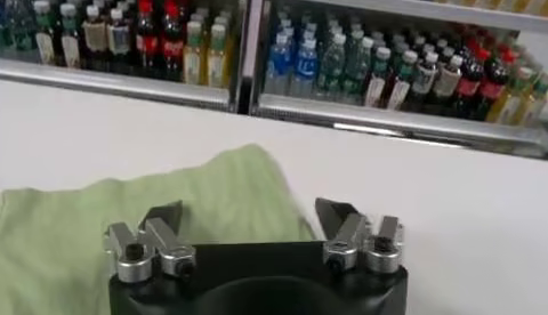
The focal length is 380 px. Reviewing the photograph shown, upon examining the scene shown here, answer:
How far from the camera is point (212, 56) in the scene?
3.586 feet

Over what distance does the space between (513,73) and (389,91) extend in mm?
352

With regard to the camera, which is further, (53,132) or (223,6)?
(223,6)

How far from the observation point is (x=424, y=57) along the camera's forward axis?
3.700ft

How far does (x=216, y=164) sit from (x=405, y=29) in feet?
3.84

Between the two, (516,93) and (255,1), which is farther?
(516,93)

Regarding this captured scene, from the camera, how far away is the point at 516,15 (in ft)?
3.30

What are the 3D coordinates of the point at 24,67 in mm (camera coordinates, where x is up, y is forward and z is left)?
(253, 1034, 707)

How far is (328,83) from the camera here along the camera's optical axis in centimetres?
114.1

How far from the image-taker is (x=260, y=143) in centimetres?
28.0

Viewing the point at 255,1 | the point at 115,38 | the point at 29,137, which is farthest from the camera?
the point at 115,38

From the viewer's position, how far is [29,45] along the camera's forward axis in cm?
107.7

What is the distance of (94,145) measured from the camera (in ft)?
0.83

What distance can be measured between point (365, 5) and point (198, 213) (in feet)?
3.04

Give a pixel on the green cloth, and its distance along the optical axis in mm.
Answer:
(79, 237), 198 mm

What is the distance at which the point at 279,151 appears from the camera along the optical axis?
276mm

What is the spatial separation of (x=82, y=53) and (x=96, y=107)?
95.8 centimetres

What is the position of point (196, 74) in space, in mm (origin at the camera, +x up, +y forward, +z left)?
(246, 1116, 231)
